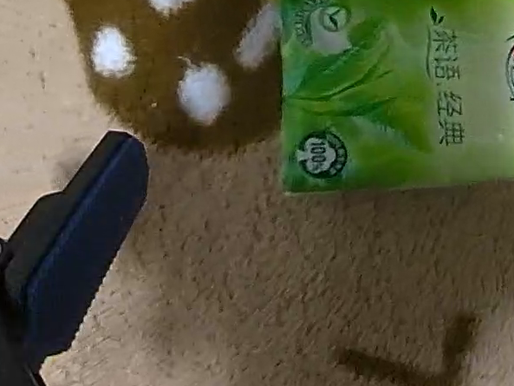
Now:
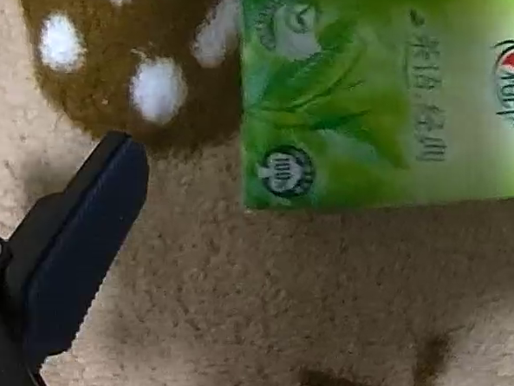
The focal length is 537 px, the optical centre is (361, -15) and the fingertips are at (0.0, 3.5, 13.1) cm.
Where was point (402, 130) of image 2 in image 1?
[426, 116]
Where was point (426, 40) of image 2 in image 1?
[446, 35]
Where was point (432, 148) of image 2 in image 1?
[453, 132]
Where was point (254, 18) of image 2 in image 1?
[292, 19]
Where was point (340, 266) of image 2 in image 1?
[374, 249]
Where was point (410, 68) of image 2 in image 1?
[431, 60]
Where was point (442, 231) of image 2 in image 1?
[467, 213]
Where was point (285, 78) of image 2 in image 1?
[320, 71]
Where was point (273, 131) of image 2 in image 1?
[309, 118]
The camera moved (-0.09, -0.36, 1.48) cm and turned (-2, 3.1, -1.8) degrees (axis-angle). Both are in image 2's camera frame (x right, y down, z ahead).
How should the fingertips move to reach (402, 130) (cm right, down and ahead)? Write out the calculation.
Match in image 1: (426, 116)
Lens distortion: small
Corrected for the turn = (426, 116) rotated by (2, -3.1, 1.8) degrees = (392, 97)
Disparity in y = 97 - 130 = -33 px
Pixels from centre = 97 - (-15) = 112 px
Depth = (focal length * move down - pixels from centre * move ahead) / disparity = (537 * (-0.36) - 112 * 1.48) / (-33) = (-193.32 - 165.76) / (-33) = -359.08 / (-33) = 10.9 cm
Right of the camera = (x - centre x) * depth / focal length = (402 - 361) * 10.9 / 537 = 0.8 cm
Down from the camera = (y - centre y) * depth / focal length = (130 - (-15)) * 10.9 / 537 = 2.9 cm
From the fingertips = (right, down, depth) - fingertips = (0.8, 2.9, 10.9) - (0.0, 3.5, 13.1) = (0.8, -0.6, -2.2) cm
Would closing now pinch that exact spot? maybe
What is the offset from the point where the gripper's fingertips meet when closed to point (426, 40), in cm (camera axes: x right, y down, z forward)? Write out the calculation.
Match in image 1: (446, 35)
Lens distortion: small
Corrected for the turn = (446, 35) rotated by (2, -3.1, 1.8) degrees = (415, 18)
Disparity in y = 18 - 40 = -22 px
Pixels from centre = 18 - (-15) = 33 px
Depth = (focal length * move down - pixels from centre * move ahead) / disparity = (537 * (-0.36) - 33 * 1.48) / (-22) = (-193.32 - 48.84) / (-22) = -242.16 / (-22) = 11.0 cm
Right of the camera = (x - centre x) * depth / focal length = (426 - 361) * 11.0 / 537 = 1.3 cm
Down from the camera = (y - centre y) * depth / focal length = (40 - (-15)) * 11.0 / 537 = 1.1 cm
From the fingertips = (right, down, depth) - fingertips = (1.3, 1.1, 11.0) - (0.0, 3.5, 13.1) = (1.3, -2.4, -2.1) cm
Would closing now pinch that exact spot? no
